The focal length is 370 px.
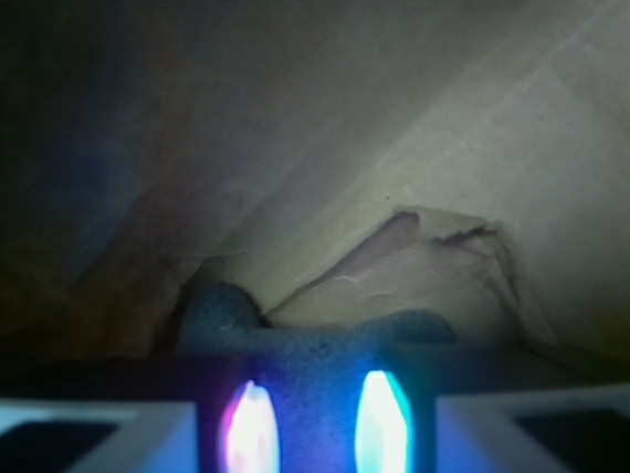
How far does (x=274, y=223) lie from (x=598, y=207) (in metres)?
0.065

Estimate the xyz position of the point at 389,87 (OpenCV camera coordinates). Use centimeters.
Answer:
(1.6, -3.2, 7.8)

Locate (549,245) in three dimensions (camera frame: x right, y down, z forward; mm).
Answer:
(47, 2, 72)

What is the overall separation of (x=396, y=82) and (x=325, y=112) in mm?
16

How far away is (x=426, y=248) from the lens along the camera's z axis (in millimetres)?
76

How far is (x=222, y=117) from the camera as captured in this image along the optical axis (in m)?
0.077

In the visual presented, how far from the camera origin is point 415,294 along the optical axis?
7.6cm

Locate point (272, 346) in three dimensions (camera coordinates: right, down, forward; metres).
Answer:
(-0.009, 0.023, 0.074)

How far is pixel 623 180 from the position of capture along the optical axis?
0.224 feet

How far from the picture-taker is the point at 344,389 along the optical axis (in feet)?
0.238

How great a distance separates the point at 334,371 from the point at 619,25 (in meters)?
0.093

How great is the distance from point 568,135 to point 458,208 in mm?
26

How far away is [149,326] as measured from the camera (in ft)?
0.266

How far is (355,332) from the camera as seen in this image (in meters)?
0.075

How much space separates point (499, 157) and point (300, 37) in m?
0.048

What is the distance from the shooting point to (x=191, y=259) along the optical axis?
3.29 inches

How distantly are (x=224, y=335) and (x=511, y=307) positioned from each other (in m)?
0.058

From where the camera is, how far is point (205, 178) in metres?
0.080
